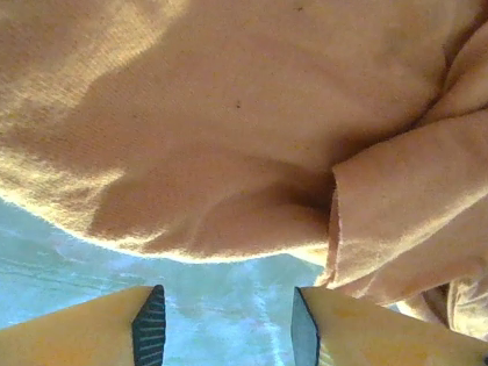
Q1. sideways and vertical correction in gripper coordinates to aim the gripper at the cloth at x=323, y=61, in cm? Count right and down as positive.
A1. [+2.6, -3.0]

